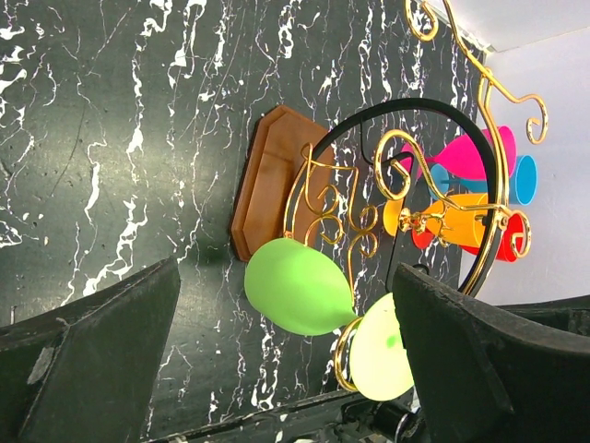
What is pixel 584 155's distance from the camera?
0.686 m

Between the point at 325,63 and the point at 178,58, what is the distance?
0.230 meters

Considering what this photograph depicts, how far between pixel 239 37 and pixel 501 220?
0.369 metres

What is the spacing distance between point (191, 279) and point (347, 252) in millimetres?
267

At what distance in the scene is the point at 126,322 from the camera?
0.334 feet

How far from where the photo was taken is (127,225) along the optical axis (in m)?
0.390

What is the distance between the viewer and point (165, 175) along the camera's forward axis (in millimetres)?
411

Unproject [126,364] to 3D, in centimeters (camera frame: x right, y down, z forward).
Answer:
(-4.6, 4.0, 10.2)

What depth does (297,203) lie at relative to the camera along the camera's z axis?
495 mm

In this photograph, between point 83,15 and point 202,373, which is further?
point 202,373

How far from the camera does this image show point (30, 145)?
1.095ft

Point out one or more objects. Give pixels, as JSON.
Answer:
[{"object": "scrolled gold-wire rack", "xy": [408, 221]}, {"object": "green glass", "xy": [300, 286]}]

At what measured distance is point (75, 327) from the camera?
0.079m

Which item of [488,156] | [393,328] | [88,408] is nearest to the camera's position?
[88,408]

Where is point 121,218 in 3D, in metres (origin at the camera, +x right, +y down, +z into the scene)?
(-0.179, -0.006, 0.385)

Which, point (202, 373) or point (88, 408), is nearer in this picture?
point (88, 408)

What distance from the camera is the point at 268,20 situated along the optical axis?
47.6 centimetres

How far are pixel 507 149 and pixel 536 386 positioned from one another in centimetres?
60.4
